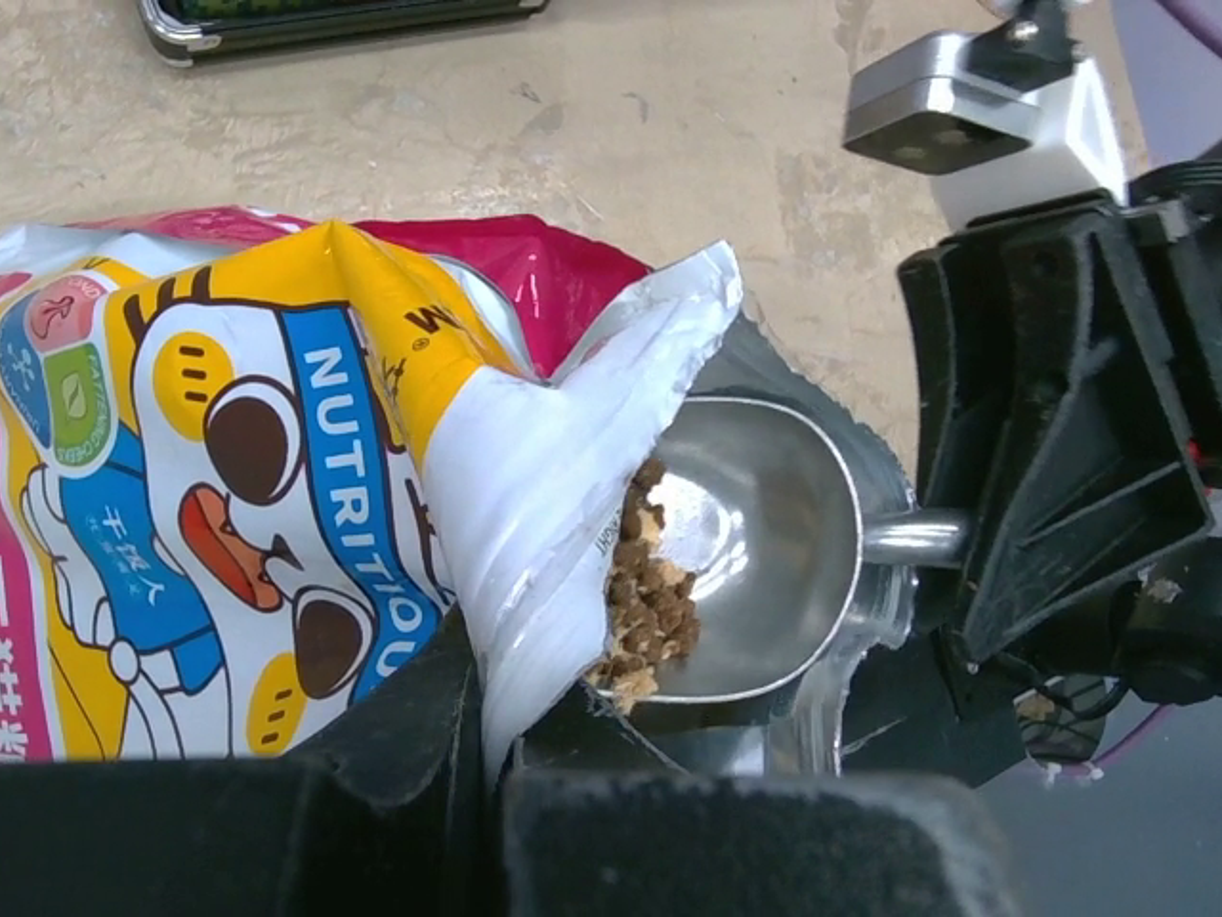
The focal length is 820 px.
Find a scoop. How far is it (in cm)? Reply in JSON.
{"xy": [770, 533], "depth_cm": 22.6}
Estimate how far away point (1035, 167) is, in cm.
23.5
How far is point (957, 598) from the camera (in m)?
0.236
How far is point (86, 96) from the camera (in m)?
0.368
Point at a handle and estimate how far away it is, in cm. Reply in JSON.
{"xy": [909, 539], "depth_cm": 24.1}
